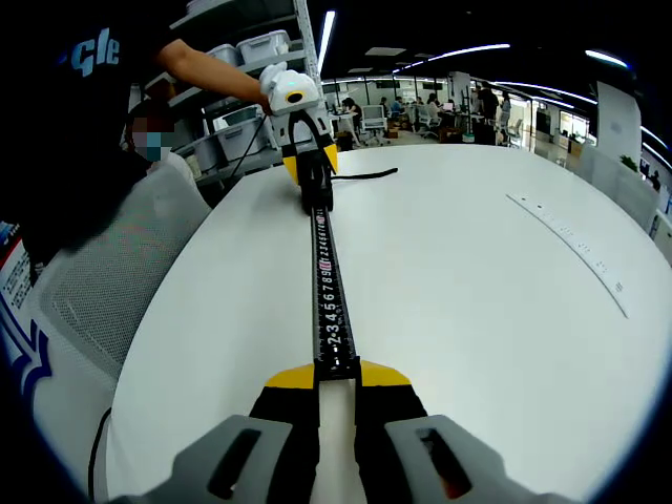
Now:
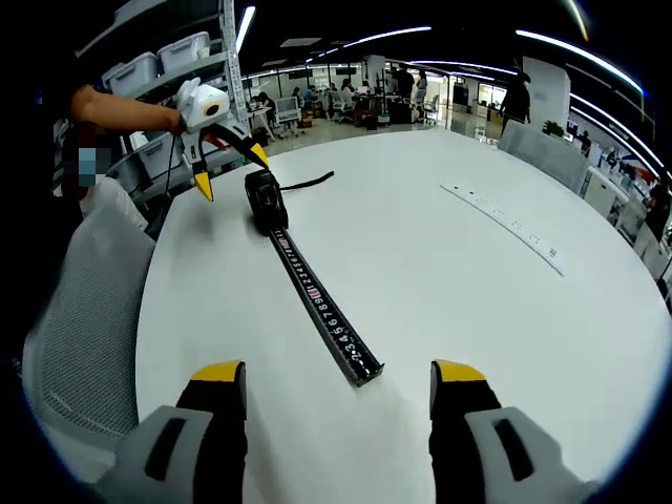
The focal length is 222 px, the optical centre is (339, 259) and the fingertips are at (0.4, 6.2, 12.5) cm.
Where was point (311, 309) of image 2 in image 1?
[314, 280]
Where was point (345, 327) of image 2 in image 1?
[340, 306]
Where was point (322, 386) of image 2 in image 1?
[287, 362]
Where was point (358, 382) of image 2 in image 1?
[322, 369]
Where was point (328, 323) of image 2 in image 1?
[322, 297]
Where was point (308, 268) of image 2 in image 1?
[332, 243]
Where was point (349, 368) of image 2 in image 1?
[318, 349]
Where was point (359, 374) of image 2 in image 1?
[326, 360]
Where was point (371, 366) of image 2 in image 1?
[345, 356]
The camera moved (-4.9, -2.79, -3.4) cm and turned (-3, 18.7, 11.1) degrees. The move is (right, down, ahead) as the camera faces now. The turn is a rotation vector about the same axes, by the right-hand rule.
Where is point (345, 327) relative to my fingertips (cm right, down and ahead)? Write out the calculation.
Same point in image 1: (340, 306)
Lens distortion: small
Without the rotation = (340, 306) rotated by (3, -18.7, -11.1) degrees = (274, 302)
Parallax in x = 274 − 345 = -71 px
Pixels from centre = 274 − 339 = -65 px
Depth = (focal length × move right − pixels from centre × move ahead) ÷ parallax = (222 × (-4.9) − (-65) × (-3.4)) ÷ (-71) = (-1087.8 − 221) ÷ (-71) = -1308.8 ÷ (-71) = 18.4 cm
Right of the camera = (x − centre x) × depth ÷ focal length = (345 − 339) × 18.4 ÷ 222 = 0.5 cm
Down from the camera = (y − centre y) × depth ÷ focal length = (327 − 259) × 18.4 ÷ 222 = 5.6 cm
From the fingertips = (right, down, depth) − fingertips = (0.5, 5.6, 18.4) − (0.4, 6.2, 12.5) = (0.1, -0.6, 5.9) cm
Between the fingers? no
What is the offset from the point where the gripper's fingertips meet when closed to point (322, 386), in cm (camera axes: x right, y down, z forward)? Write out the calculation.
Same point in image 1: (287, 362)
Lens distortion: noticeable, but triangulation still works here
Without the rotation = (287, 362) rotated by (3, -18.7, -11.1) degrees = (228, 376)
Parallax in x = 228 − 322 = -94 px
Pixels from centre = 228 − 339 = -111 px
Depth = (focal length × move right − pixels from centre × move ahead) ÷ parallax = (222 × (-4.9) − (-111) × (-3.4)) ÷ (-94) = (-1087.8 − 377.4) ÷ (-94) = -1465.2 ÷ (-94) = 15.6 cm
Right of the camera ≈ -1.3 cm
Down from the camera ≈ 10.1 cm
From the fingertips = (right, down, depth) − fingertips = (-1.3, 10.1, 15.6) − (0.4, 6.2, 12.5) = (-1.7, 3.9, 3.1) cm
Between the fingers? no
